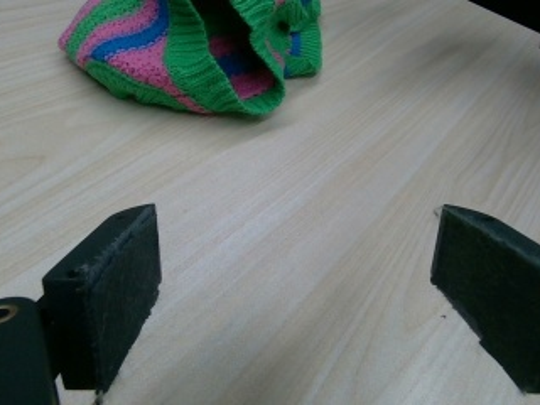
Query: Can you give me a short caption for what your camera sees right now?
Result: A colourful knitted item lies on a table beyond two dark gripper fingers.
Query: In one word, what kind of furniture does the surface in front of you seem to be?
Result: Table
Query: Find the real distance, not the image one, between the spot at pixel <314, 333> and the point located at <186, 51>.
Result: That's roughly 14 cm.
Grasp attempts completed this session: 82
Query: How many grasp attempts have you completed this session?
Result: I have completed 82 grasp attempts this session.
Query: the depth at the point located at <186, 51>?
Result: 18 cm, roughly.
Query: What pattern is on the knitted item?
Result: Wavy stripes
